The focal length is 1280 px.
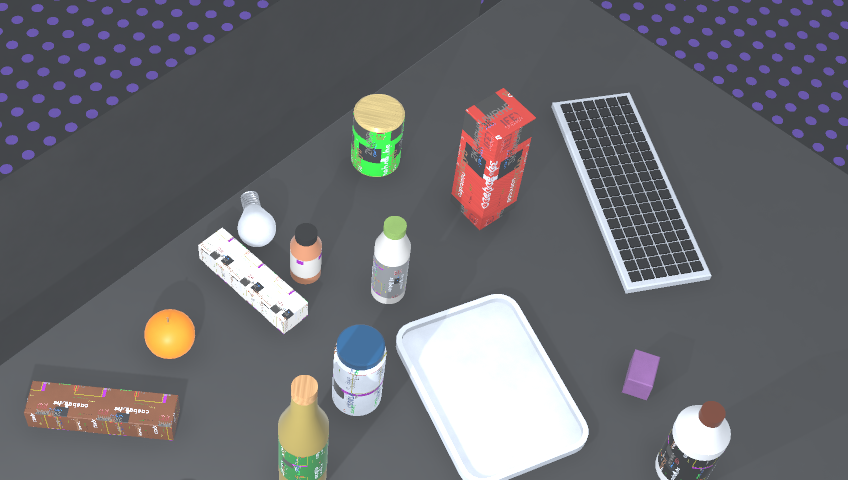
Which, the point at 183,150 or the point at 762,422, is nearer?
the point at 762,422

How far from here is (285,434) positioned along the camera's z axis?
1.486 metres

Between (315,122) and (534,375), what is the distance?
2.265 ft

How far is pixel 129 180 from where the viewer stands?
6.137ft

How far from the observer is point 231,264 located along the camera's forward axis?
175.2 cm

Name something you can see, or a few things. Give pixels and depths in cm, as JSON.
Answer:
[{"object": "box", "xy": [491, 157], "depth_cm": 173.7}, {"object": "can", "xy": [377, 135], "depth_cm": 182.5}]

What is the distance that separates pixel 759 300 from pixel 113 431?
36.02 inches

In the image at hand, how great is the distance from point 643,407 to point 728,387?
0.127 meters

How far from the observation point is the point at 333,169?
190.9 centimetres

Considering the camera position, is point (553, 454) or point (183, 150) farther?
point (183, 150)

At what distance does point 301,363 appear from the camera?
171.1cm

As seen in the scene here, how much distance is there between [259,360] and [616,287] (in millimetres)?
518

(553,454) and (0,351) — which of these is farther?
(0,351)

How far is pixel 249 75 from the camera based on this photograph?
6.376ft

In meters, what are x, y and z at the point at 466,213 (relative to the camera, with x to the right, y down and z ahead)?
(0.062, -0.039, 1.872)

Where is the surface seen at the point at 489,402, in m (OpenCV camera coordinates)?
(0.087, 0.216, 1.698)

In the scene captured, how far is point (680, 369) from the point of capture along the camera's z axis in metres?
1.757

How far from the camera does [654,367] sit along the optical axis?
1710mm
